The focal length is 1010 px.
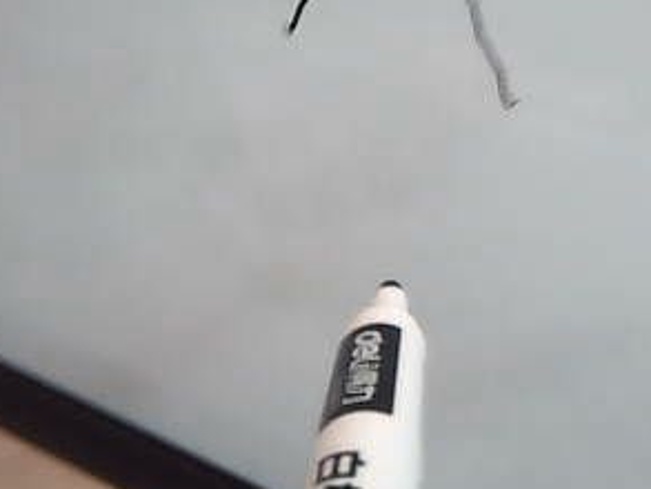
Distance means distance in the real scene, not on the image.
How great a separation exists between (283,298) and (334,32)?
0.395ft

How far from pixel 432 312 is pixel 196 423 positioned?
14.7 centimetres

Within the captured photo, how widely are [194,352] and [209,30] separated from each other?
151mm

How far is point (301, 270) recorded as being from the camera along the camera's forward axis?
0.428 meters

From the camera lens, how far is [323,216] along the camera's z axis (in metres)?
0.414

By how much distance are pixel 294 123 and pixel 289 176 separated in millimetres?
23

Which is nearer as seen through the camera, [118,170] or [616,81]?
[616,81]

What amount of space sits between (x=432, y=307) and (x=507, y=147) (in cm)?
7.6

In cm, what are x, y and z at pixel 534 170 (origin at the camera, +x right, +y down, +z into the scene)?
(7.5, -2.7, 35.9)

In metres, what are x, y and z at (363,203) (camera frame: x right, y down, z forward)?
(0.015, -0.016, 0.402)

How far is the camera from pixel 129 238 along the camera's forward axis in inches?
18.44

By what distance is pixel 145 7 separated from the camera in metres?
0.420

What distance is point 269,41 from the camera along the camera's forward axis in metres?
0.398

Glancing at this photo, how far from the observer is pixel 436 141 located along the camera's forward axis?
0.376m

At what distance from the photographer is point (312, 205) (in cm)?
41.4

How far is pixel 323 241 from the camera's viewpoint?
1.372ft

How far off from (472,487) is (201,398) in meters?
0.136

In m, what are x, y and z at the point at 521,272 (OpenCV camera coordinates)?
(0.073, 0.011, 0.375)

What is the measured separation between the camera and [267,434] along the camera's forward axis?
1.543 ft
